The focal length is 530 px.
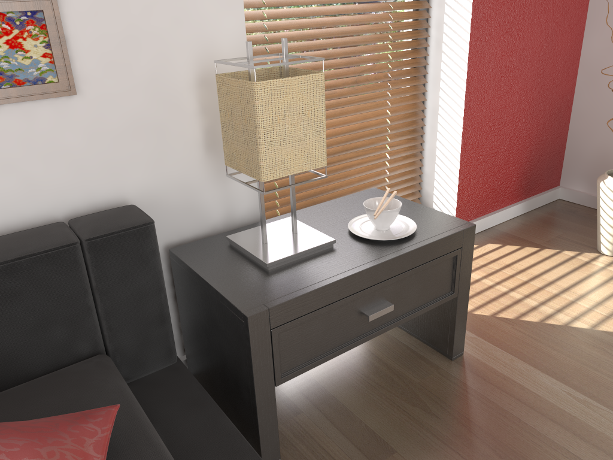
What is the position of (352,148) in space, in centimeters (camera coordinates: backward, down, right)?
(-203, -31, 18)

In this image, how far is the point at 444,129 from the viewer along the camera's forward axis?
7.15 ft

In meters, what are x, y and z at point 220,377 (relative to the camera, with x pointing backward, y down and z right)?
(-1.28, 0.35, -0.21)

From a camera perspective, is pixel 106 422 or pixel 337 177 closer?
pixel 106 422

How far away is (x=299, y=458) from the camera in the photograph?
4.11 ft

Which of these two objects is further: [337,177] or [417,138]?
[417,138]

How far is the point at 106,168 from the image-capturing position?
4.06 feet

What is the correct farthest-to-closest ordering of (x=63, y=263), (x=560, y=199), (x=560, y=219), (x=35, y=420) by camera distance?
(x=560, y=199) → (x=560, y=219) → (x=63, y=263) → (x=35, y=420)

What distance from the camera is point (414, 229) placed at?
137 centimetres

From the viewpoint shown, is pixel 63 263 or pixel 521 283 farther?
pixel 521 283

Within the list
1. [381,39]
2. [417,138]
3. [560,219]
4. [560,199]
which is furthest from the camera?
[560,199]

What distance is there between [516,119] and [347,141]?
0.83 m

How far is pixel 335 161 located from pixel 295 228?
72cm

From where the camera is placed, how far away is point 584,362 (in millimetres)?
1527

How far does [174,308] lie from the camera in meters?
1.46

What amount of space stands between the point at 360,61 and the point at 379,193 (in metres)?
0.56

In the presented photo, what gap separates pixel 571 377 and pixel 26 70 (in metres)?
1.55

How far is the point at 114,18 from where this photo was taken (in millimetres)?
1148

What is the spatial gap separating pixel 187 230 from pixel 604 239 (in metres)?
1.64

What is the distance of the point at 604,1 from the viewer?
2.30 metres

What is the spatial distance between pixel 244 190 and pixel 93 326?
0.55 metres

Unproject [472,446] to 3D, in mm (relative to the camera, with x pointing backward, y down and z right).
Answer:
(-1264, 515, 394)

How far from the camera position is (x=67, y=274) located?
107 cm
